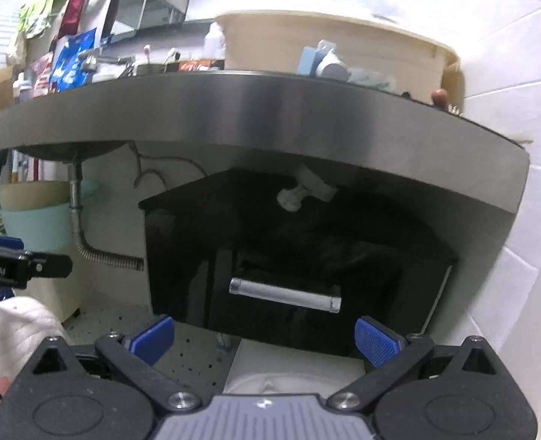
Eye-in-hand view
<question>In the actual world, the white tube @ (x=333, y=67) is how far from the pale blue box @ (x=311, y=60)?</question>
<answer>~2.3 inches</answer>
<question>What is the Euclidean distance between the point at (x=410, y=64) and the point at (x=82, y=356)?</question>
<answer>~20.7 inches</answer>
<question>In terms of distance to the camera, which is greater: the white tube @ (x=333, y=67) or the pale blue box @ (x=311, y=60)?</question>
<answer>the pale blue box</answer>
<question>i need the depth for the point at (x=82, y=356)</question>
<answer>~2.7 inches</answer>
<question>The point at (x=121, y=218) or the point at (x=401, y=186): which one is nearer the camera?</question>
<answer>the point at (x=401, y=186)</answer>
